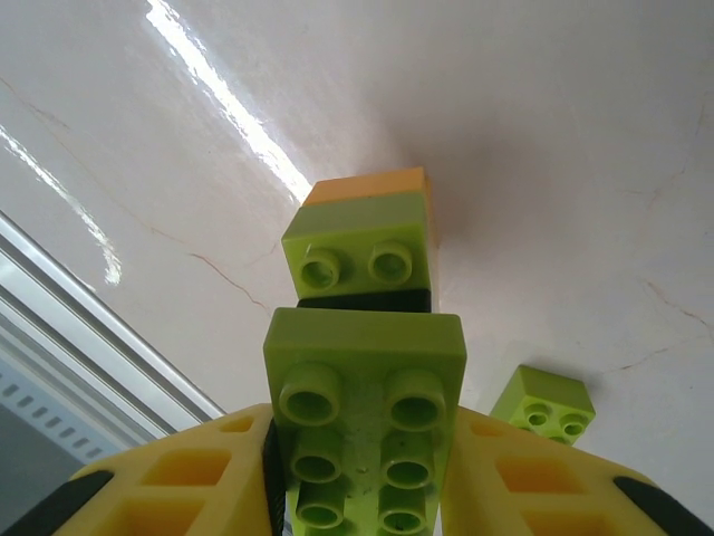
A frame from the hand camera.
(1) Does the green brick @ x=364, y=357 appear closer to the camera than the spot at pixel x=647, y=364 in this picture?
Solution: yes
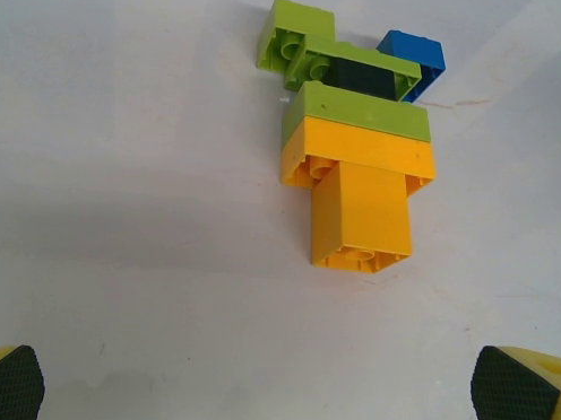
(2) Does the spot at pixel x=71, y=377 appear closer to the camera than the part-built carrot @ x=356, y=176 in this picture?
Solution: yes
